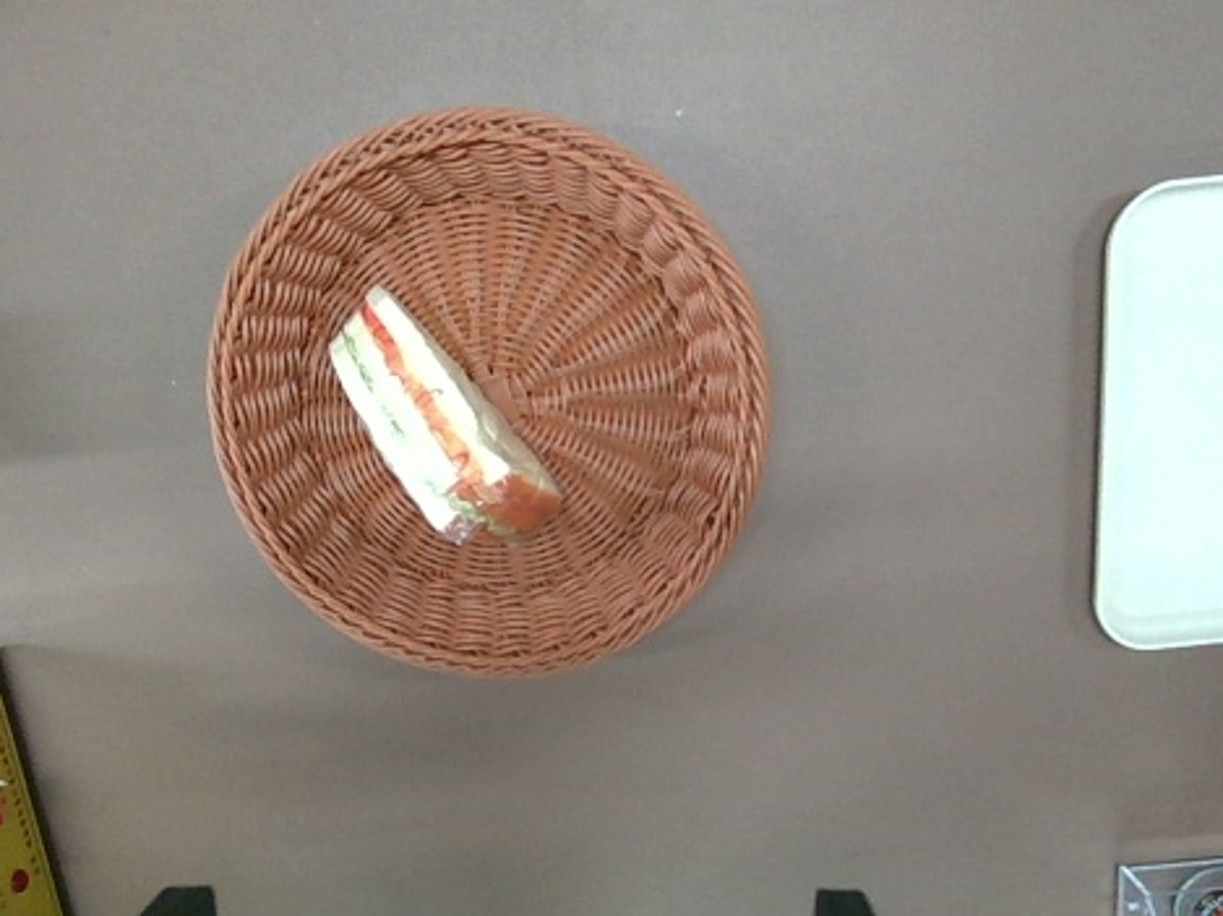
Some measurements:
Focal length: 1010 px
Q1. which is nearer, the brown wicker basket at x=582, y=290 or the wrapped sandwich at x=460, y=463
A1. The wrapped sandwich.

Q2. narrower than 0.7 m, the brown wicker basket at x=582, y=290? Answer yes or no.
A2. Yes.

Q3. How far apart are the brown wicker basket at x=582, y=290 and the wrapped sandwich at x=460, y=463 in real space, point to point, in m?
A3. Approx. 0.142 m.

